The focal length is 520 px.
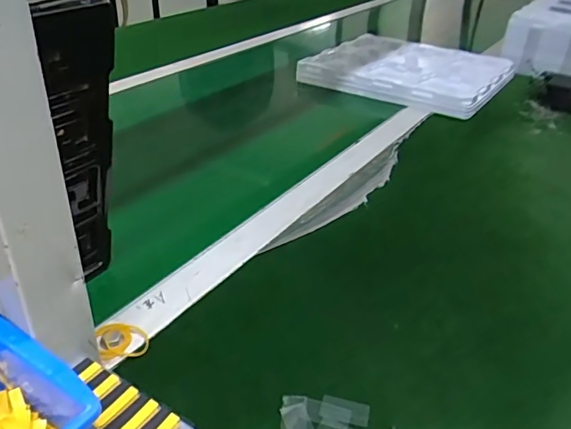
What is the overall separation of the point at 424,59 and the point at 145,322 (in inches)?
29.35

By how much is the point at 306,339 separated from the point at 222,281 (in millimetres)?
96

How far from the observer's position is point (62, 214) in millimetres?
295

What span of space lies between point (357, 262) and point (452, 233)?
114mm

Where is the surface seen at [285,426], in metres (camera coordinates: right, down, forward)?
(0.000, 0.138, 0.340)

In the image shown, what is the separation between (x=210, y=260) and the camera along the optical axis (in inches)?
19.10

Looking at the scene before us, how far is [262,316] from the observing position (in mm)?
427

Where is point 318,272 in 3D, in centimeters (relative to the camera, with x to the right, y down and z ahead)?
(3.1, 5.3, 48.2)

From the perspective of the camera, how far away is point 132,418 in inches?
11.92

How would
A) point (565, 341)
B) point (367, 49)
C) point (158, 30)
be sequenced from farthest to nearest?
point (158, 30)
point (367, 49)
point (565, 341)

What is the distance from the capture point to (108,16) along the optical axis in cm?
32.7

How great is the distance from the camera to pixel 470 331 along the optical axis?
0.418 m

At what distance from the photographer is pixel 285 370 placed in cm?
38.0

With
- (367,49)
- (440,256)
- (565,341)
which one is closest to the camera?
(565,341)

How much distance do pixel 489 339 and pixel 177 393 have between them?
244mm

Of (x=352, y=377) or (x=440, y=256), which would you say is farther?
(x=440, y=256)

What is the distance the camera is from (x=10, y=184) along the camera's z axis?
262mm

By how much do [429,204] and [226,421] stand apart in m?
0.331

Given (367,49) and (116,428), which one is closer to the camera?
(116,428)

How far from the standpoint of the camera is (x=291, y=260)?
0.497 meters

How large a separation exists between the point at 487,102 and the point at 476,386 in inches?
22.63

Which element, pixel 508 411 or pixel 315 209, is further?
pixel 315 209

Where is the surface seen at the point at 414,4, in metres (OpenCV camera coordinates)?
(0.417, -0.682, 1.690)
